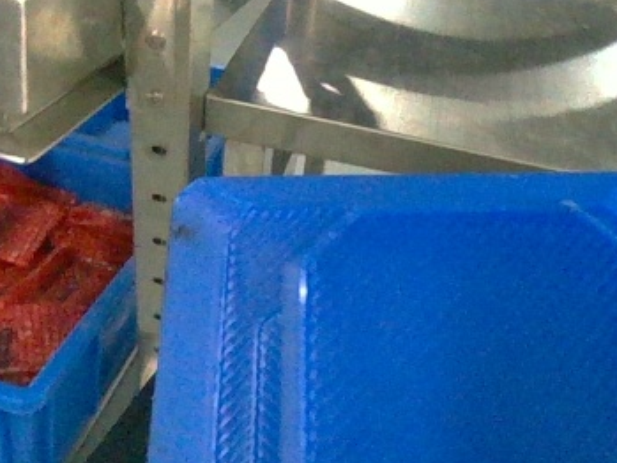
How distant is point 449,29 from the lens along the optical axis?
2.577 ft

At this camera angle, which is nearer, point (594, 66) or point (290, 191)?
point (290, 191)

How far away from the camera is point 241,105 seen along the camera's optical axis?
58.4cm

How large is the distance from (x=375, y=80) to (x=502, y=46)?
0.19 m

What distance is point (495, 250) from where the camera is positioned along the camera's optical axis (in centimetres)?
6.4

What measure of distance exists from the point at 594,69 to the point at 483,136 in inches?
9.13

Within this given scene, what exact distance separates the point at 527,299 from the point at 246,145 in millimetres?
560

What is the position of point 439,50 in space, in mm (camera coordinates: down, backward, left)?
(-188, -729, -136)

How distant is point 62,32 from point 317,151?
0.23 metres

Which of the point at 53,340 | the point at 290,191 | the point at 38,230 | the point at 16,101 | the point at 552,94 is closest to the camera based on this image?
the point at 290,191

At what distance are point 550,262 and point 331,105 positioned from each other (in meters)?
0.55

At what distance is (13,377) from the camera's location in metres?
0.77

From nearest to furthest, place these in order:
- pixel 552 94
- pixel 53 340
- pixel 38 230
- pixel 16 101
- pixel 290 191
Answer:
1. pixel 290 191
2. pixel 16 101
3. pixel 552 94
4. pixel 53 340
5. pixel 38 230

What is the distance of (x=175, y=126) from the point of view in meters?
0.56

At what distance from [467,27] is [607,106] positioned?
0.641 feet

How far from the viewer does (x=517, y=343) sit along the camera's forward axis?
0.205ft

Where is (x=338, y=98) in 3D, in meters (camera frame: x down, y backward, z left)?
(-0.116, -0.614, -0.026)

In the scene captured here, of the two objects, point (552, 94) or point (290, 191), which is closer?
point (290, 191)

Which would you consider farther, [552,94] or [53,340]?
[53,340]

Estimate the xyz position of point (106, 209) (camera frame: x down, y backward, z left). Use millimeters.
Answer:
(-33, -1051, 292)

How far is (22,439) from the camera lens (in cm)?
68.8

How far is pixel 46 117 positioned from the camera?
0.47 meters

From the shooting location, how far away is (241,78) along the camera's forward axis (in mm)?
618
